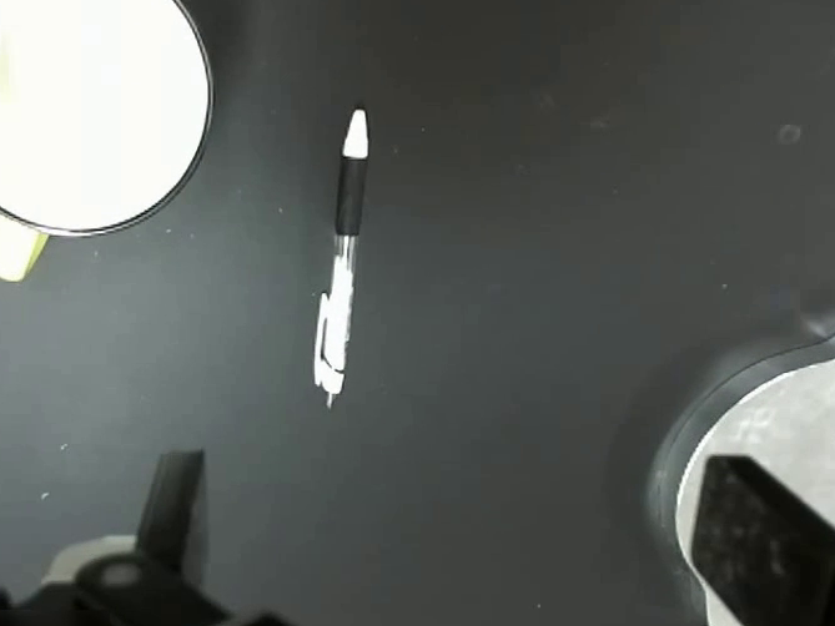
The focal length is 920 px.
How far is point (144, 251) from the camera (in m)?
0.41
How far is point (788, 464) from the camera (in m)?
0.47
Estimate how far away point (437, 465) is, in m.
0.47
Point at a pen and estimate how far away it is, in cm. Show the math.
Pixel: (333, 322)
Opposite edges: (326, 391), (357, 109)
Size in the image = √((357 − 326)² + (391 − 109)²) = 284 px
Real size ≈ 13.4 cm
Distance from the camera = focal length × real size / size in the image = 920 × 13.4 / 284 = 43.4 cm
